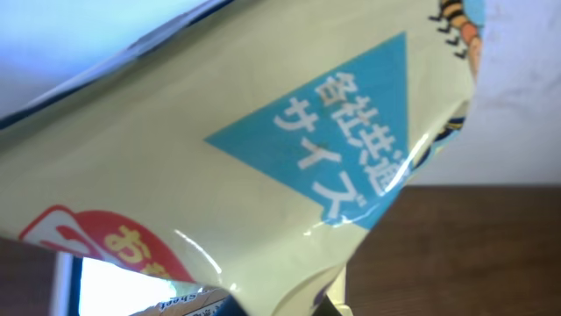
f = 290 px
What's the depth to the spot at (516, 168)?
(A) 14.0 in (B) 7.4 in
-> A
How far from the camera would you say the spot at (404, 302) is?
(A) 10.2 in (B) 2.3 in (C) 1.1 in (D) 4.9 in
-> A
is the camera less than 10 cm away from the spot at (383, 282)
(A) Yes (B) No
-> B
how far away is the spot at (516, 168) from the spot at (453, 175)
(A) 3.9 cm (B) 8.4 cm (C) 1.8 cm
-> B
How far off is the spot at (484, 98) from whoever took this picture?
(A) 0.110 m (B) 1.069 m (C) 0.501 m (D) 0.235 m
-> D
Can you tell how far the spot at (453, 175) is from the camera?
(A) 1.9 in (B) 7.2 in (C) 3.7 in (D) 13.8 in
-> D
